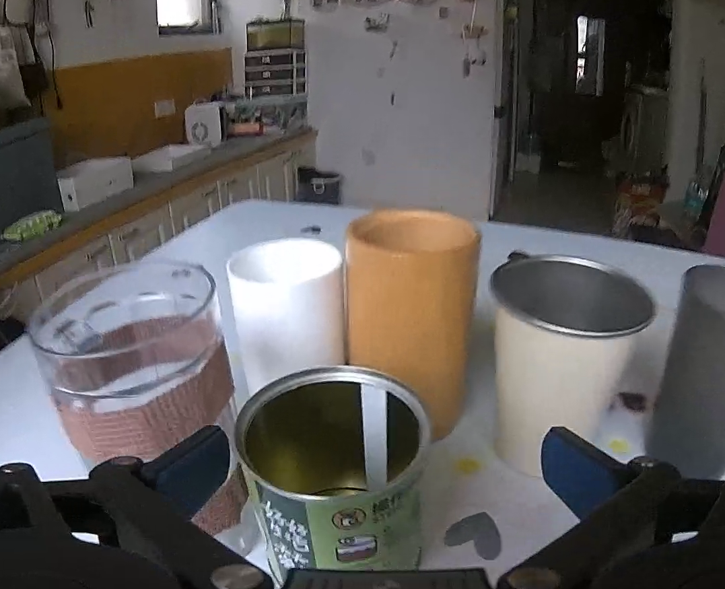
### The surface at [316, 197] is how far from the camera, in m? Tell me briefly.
Somewhere near 2.84 m.

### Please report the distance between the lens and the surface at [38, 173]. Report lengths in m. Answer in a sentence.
The surface at [38, 173] sits about 1.40 m away.

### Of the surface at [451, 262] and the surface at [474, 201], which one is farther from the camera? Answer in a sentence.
The surface at [474, 201] is the farther one.

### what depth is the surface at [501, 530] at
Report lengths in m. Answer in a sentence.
Its depth is about 0.22 m.

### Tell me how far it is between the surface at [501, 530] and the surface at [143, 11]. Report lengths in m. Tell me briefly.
Straight line: 2.72 m.

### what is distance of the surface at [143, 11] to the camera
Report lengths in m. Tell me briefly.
2.09 m.

